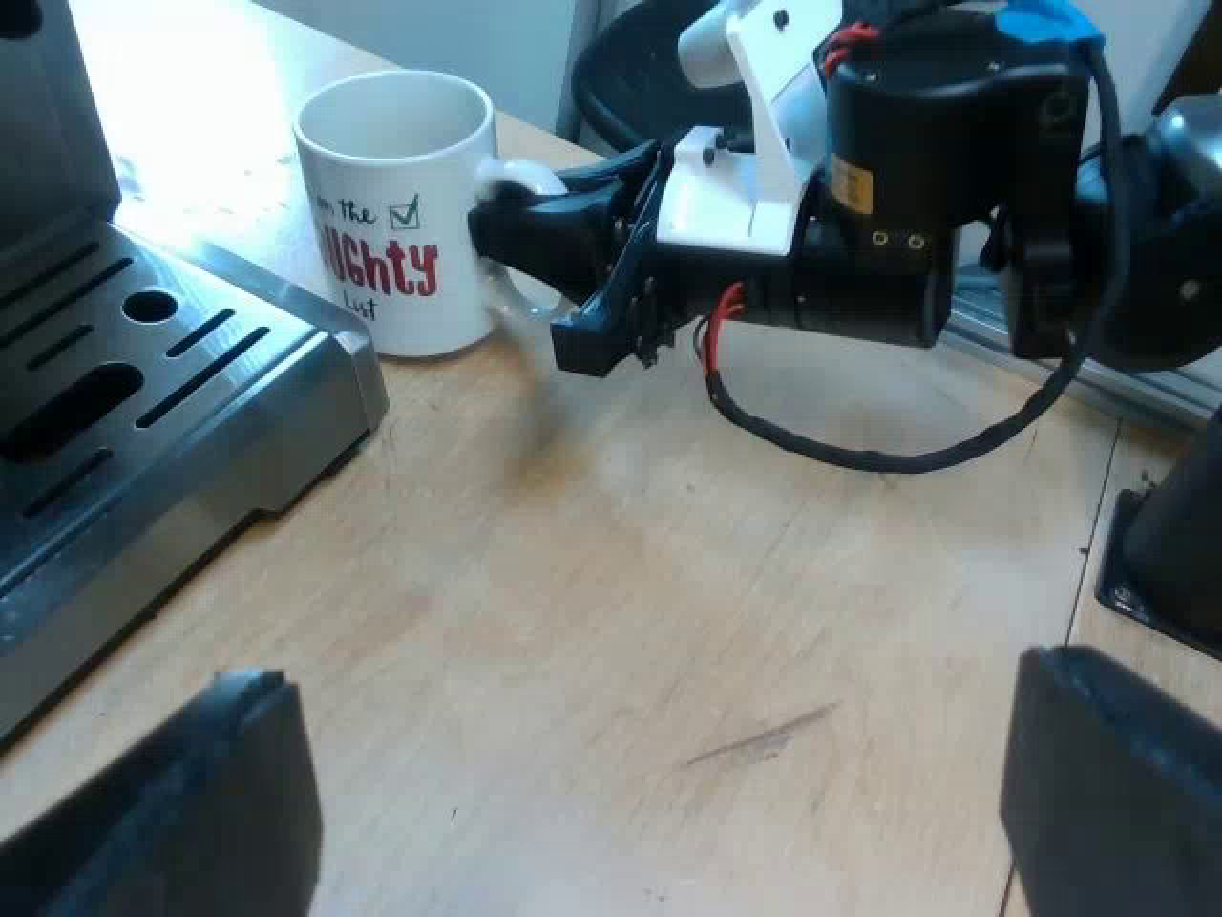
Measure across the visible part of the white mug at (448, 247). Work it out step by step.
True size ≈ 12.0 cm
Endpoints: (408, 72), (470, 344)
Size in pixels = √((470 − 408)² + (344 − 72)²) = 279 px
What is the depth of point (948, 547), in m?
0.506
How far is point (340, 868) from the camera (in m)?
0.356
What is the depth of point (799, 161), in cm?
38.7
